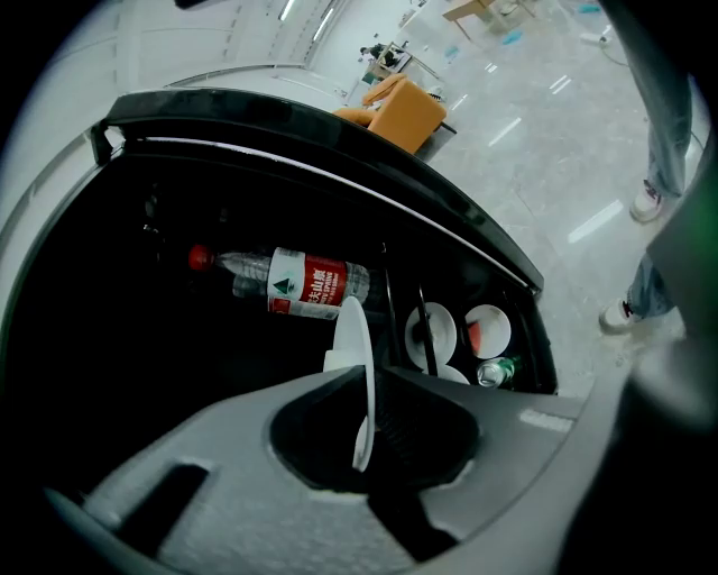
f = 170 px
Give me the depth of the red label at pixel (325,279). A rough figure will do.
About 8 inches
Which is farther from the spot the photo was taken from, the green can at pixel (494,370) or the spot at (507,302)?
The spot at (507,302)
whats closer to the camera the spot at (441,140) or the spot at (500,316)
The spot at (500,316)
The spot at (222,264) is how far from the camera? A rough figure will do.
About 6 inches
